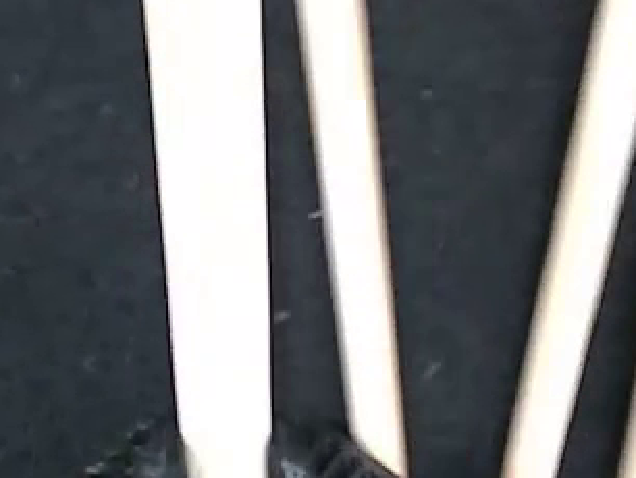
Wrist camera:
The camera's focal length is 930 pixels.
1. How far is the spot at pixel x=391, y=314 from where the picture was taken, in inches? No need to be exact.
4 inches.
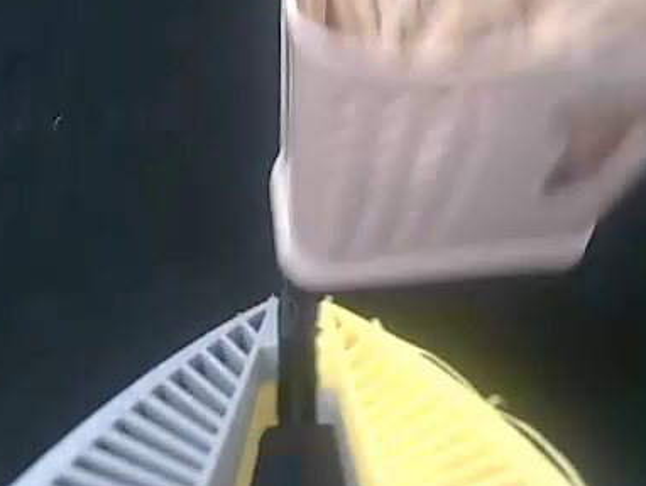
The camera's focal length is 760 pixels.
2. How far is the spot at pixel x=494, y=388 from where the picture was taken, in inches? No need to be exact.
14 inches.
